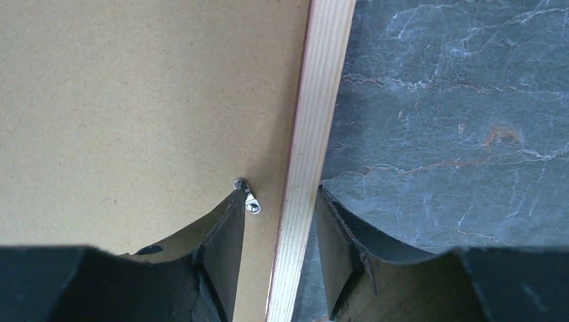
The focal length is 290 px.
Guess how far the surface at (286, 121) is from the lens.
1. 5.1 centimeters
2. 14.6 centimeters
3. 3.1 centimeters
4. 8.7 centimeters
2.
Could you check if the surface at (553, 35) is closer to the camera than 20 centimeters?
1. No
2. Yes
2.
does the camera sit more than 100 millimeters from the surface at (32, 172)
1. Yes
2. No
1.
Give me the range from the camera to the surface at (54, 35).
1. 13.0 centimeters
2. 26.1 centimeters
1.
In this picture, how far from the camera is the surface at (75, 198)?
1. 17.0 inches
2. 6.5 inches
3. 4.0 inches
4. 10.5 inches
2.
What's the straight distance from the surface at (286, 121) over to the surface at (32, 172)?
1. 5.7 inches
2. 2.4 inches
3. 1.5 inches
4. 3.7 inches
1.
